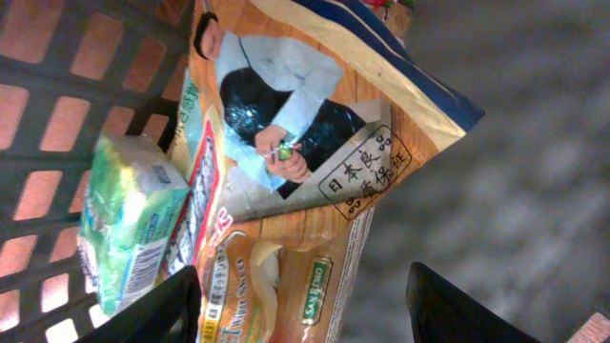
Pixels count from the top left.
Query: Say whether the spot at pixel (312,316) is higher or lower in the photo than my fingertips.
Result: lower
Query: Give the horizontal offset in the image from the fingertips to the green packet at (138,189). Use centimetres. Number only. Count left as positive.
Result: 6.7
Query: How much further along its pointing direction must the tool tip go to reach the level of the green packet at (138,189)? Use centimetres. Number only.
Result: 3.9
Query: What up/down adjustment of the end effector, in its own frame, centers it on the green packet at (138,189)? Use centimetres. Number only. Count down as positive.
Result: -1.1
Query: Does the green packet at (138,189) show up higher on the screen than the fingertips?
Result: yes
